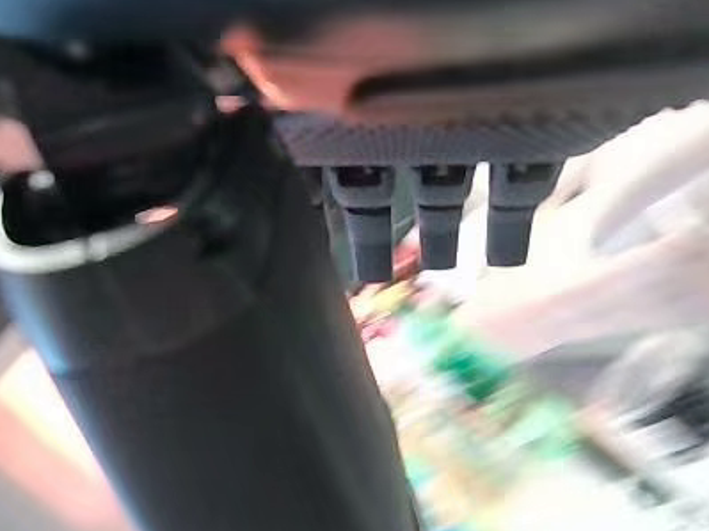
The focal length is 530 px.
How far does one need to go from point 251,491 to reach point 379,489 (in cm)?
2.0

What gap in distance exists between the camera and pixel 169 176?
0.057 meters

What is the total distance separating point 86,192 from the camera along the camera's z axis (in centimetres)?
5.7

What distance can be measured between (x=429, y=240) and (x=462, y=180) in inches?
1.21

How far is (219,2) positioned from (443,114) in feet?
0.086

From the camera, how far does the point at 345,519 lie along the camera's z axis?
0.076 meters

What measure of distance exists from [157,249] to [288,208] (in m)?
0.016

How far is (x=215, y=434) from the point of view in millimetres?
66

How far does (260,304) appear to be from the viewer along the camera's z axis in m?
0.060

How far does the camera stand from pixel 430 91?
5.7 cm

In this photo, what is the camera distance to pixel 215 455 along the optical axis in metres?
0.067

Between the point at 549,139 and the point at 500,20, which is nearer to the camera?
the point at 500,20

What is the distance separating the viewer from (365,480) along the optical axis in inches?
3.01

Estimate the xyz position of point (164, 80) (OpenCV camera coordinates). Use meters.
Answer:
(-0.018, -0.017, 0.053)

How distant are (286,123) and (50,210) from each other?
28 mm

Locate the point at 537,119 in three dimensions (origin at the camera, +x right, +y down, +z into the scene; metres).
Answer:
(0.022, -0.017, 0.064)

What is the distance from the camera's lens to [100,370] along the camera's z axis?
2.42 inches

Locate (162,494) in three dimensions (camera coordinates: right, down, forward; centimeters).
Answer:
(-2.5, 3.0, 6.9)

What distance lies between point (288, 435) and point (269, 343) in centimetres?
1.4
